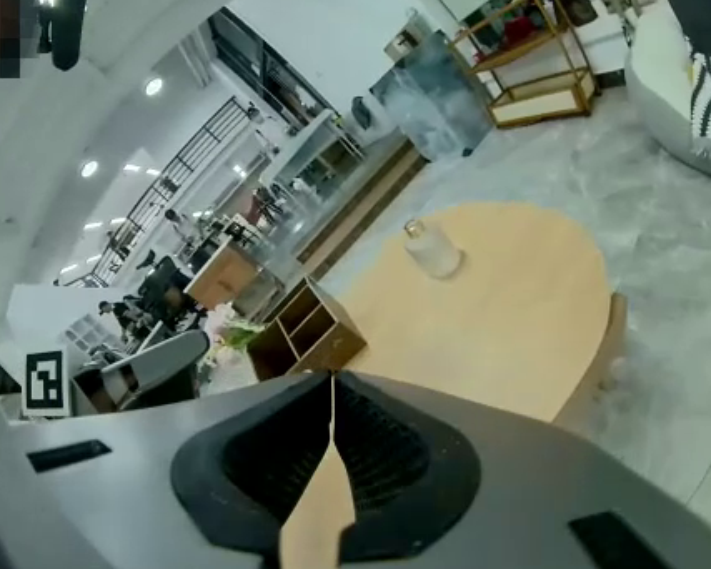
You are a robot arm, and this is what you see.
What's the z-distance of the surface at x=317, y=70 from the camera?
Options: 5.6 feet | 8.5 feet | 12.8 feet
8.5 feet
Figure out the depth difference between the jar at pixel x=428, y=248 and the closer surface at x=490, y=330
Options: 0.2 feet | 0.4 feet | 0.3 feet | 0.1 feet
0.3 feet
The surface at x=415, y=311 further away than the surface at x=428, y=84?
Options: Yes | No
No
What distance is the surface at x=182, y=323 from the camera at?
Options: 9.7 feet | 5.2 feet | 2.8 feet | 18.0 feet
9.7 feet
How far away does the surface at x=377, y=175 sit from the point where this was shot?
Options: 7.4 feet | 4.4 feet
7.4 feet
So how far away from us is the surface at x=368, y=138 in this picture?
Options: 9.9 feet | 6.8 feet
9.9 feet
